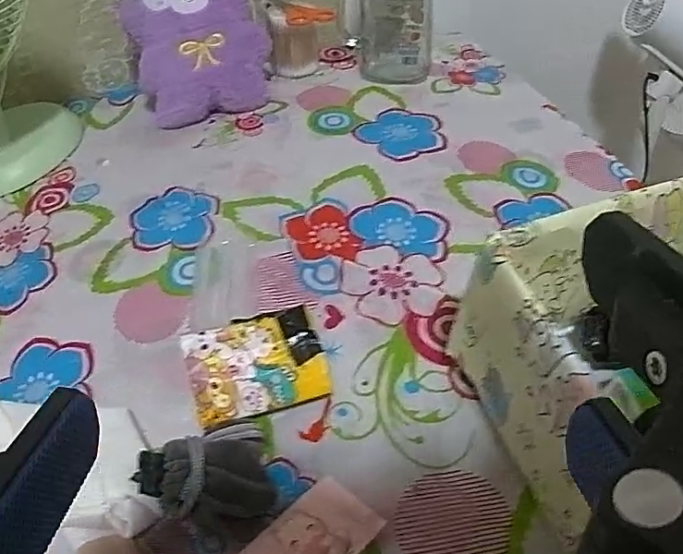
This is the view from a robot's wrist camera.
camera-to-counter located at (231,178) distance (centimetres):
47
closer: the point at (649,407) or the point at (611,169):
point at (649,407)
depth to the point at (403,229) (centimetres):
41
the point at (537,153) depth from viewpoint (centimetres):
48
measured depth of the point at (339,483) (centimetres):
27
lens-to-point at (542,549) distance (centimetres):
24
the point at (217,264) distance from viewpoint (centimetres):
38
